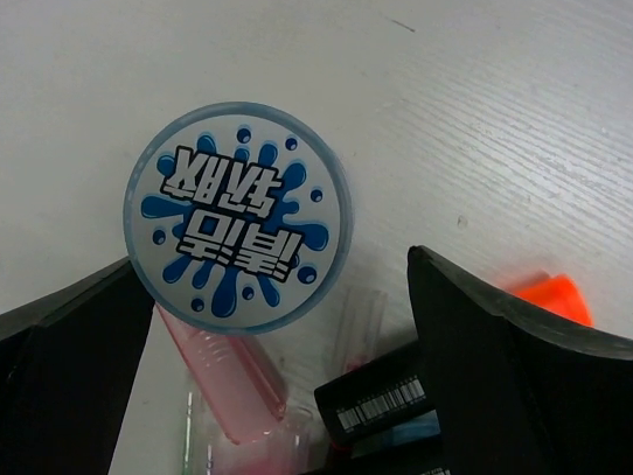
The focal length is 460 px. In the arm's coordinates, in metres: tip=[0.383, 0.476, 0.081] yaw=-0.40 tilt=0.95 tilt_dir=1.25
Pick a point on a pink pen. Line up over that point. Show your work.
Pink pen: at (242, 388)
Spot straight below the gripper: (281, 257)
Offset right in the picture ≈ -0.023 m
Offset up in the picture ≈ -0.054 m
Picture right, in the arm's axes = (cos(yaw), sin(yaw)) = (cos(-0.40), sin(-0.40)) = (0.921, -0.389)
Picture up, in the arm's axes = (-sin(yaw), cos(yaw)) = (0.389, 0.921)
Move = offset right · picture right + offset up · picture up = -0.023 · (0.921, -0.389) + (-0.054) · (0.389, 0.921) = (-0.042, -0.041) m
New position = tip + move = (0.383, 0.476) + (-0.042, -0.041) = (0.341, 0.435) m
Length of the move = √((-0.042)² + (-0.041)²) = 0.059 m
Already lined up (within 0.02 m)? 0.059 ≥ 0.02, so no
